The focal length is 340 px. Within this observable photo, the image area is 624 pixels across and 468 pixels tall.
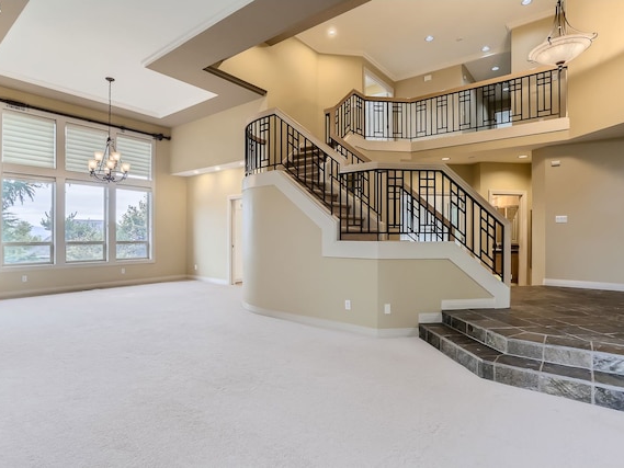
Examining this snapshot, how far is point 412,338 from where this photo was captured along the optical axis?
4.22m

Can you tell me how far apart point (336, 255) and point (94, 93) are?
6.44m

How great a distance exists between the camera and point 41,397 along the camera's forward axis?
103 inches

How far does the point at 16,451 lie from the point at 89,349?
1.92 m

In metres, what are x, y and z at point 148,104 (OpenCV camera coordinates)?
(-3.82, -3.02, 7.83)

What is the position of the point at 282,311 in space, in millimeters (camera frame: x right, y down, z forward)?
(-455, 1184, 5160)

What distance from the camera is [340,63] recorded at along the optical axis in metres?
8.81

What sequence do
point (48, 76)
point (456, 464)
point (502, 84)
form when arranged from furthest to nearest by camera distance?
point (502, 84) > point (48, 76) > point (456, 464)

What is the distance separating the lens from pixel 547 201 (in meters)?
6.59

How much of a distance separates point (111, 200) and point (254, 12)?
235 inches

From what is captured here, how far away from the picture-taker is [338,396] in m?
2.72

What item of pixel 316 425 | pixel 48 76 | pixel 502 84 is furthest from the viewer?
pixel 502 84

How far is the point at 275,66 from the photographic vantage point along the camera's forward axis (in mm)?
7346

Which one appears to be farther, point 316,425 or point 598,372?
point 598,372

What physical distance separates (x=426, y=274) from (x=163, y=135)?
7.90m

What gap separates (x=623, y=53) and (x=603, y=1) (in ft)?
3.60

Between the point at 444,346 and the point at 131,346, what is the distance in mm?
3496

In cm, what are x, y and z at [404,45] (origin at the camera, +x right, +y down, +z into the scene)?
(233, -479, 872)

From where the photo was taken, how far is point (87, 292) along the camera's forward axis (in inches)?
287

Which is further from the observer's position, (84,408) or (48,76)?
(48,76)

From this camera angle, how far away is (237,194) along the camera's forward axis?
27.7 feet

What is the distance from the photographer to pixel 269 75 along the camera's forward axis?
23.5 feet

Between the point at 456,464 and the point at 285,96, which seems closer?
the point at 456,464
